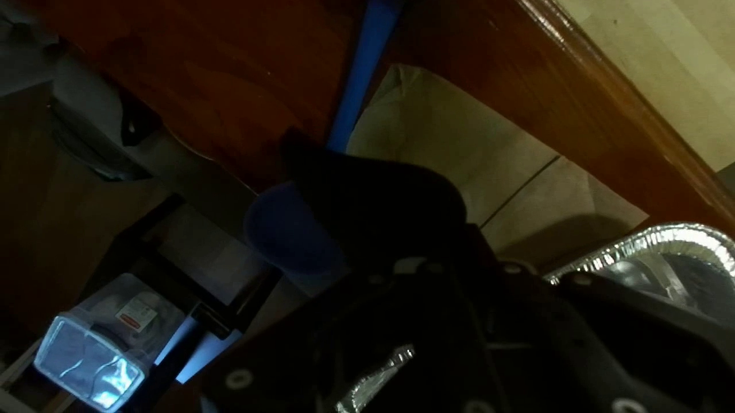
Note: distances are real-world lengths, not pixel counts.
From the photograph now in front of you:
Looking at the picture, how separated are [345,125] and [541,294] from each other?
0.738 ft

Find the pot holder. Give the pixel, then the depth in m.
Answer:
[435, 123], 0.300 m

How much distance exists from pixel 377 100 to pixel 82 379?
1582mm

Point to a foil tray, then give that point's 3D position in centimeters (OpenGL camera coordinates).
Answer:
(684,237), at (18.0, -1.7, -24.2)

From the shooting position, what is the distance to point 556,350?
3.39 inches

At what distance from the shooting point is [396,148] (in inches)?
12.39

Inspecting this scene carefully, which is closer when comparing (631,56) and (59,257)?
(631,56)

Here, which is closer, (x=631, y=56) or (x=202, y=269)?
(x=631, y=56)

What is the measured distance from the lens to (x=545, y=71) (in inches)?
10.65

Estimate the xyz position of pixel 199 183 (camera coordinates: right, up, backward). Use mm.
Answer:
(-484, 70, -1191)

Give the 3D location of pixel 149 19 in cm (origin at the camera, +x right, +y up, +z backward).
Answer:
(-16.5, 14.1, -31.5)

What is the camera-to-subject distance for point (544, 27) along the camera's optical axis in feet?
0.850

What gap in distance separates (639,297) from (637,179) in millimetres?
214

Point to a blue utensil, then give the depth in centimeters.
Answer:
[359,69], 28.4 centimeters

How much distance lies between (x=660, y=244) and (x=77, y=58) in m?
1.311

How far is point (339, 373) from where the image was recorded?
0.350ft

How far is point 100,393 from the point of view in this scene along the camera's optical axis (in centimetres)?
139.9

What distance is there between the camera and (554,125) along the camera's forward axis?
0.286 meters

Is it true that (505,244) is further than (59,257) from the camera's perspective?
No

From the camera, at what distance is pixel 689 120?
15.75 inches
